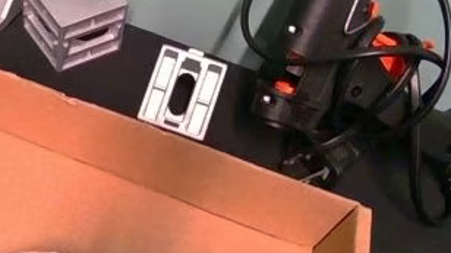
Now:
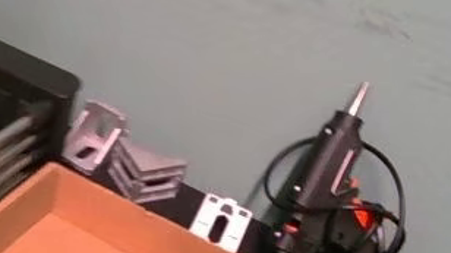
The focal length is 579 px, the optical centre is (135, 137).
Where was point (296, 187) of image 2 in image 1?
[290, 28]
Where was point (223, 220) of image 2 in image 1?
[187, 79]
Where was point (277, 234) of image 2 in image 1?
[265, 99]
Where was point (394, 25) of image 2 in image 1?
out of view
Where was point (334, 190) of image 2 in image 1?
[347, 28]
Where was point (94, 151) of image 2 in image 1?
out of view
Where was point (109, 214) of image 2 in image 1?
[17, 104]
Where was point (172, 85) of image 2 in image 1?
out of view
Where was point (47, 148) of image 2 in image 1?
out of view
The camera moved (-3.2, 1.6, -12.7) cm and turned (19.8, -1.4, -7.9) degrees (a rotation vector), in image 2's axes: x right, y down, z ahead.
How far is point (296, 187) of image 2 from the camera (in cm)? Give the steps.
In image 1: (290, 28)
Lens distortion: small
Corrected for the turn = (290, 28) rotated by (-19.8, 1.4, 7.9) degrees = (305, 253)
Disparity in y = 253 − 187 = 66 px
Pixels from centre = 253 − 137 = 116 px
Depth = (focal length × move down − pixels from centre × move ahead) ÷ disparity = (579 × 1.6 − 116 × (-12.7)) ÷ 66 = (926.4 − (-1473.2)) ÷ 66 = 2399.6 ÷ 66 = 36.4 cm
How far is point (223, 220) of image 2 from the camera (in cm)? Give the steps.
In image 1: (187, 79)
Lens distortion: small
Corrected for the turn = (187, 79) rotated by (-19.8, 1.4, 7.9) degrees = (197, 291)
Disparity in y = 291 − 220 = 71 px
Pixels from centre = 291 − 137 = 154 px
Depth = (focal length × move down − pixels from centre × move ahead) ÷ disparity = (579 × 1.6 − 154 × (-12.7)) ÷ 71 = (926.4 − (-1955.8)) ÷ 71 = 2882.2 ÷ 71 = 40.6 cm
